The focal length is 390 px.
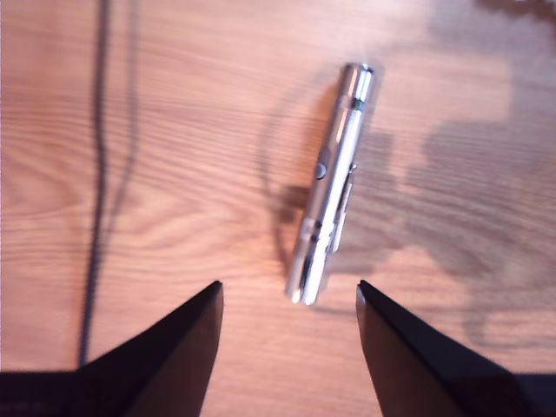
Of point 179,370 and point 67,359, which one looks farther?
point 67,359

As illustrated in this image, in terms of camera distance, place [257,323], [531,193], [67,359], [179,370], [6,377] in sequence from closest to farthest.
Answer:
[6,377]
[179,370]
[531,193]
[257,323]
[67,359]

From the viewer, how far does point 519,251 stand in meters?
0.18

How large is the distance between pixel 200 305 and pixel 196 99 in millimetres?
128

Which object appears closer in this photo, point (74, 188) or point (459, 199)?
point (459, 199)

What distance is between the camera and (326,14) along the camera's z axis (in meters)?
0.19

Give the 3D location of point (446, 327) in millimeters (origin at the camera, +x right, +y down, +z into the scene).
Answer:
(77, 56, 187)

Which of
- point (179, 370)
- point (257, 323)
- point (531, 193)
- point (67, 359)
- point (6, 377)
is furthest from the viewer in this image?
point (67, 359)

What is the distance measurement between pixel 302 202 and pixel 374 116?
0.175ft

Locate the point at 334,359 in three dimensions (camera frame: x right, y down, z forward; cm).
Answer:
(2.6, 7.6, 19.9)

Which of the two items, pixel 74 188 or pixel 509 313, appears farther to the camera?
pixel 74 188

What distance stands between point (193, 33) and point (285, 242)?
117mm

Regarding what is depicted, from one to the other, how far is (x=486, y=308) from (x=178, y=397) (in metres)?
0.15

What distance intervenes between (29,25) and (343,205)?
0.20m

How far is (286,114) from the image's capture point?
7.68 inches

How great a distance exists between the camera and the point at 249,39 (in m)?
0.20

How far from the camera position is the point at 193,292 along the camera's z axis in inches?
8.38

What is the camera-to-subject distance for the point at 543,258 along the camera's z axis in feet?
0.58

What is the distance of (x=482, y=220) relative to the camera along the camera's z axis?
0.18 metres

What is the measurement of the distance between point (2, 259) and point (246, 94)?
179 millimetres

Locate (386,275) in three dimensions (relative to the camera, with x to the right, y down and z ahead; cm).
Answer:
(5.0, 3.3, 19.0)

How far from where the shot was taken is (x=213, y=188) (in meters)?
0.21

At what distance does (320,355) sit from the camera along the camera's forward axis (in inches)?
7.90
